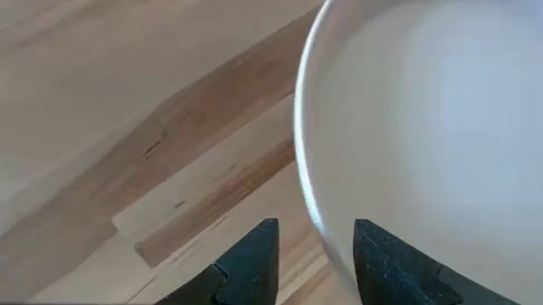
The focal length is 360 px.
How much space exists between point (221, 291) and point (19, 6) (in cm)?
23.2

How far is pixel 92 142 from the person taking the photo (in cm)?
23.1

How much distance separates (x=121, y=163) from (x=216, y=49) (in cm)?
10.1

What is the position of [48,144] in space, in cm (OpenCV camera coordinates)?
(-13.3, -0.4, 22.3)

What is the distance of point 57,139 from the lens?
0.736 ft

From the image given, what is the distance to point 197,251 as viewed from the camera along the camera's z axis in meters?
0.256

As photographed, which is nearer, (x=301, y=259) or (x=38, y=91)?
(x=38, y=91)

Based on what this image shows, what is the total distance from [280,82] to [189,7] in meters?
0.081

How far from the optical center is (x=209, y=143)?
10.18 inches

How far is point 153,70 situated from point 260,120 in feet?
0.264

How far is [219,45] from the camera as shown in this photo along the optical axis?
260mm

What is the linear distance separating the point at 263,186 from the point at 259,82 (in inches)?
3.04

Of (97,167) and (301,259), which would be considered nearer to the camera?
(97,167)

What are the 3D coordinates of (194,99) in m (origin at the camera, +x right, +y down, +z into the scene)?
(-0.052, -0.036, 0.254)

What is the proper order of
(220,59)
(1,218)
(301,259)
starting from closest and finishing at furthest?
(1,218)
(220,59)
(301,259)

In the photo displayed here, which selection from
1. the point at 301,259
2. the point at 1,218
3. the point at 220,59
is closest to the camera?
the point at 1,218

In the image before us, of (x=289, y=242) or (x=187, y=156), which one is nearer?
(x=187, y=156)

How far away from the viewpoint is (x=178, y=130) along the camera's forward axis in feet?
0.821

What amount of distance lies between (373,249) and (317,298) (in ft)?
0.757

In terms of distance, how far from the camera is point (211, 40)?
0.258m

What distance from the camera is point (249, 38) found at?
268 millimetres

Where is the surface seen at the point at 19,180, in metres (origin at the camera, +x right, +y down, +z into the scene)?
(-0.148, 0.017, 0.217)

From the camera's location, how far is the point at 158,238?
0.246m
